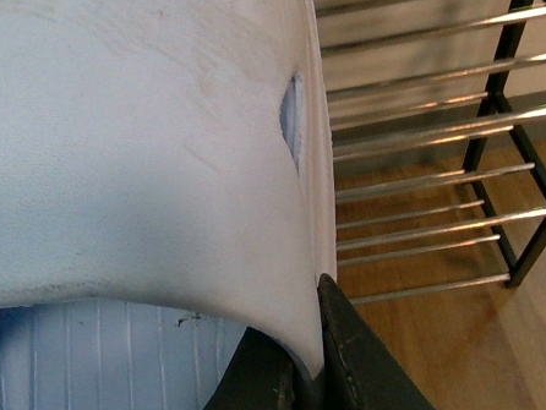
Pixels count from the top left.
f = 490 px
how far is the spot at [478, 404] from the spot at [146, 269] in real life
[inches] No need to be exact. 24in
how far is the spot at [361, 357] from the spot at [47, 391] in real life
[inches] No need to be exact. 3in
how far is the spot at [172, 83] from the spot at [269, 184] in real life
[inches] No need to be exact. 1in
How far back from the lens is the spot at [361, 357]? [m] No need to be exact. 0.07m
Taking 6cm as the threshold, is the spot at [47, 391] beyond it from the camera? Yes
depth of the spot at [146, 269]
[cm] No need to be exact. 7cm
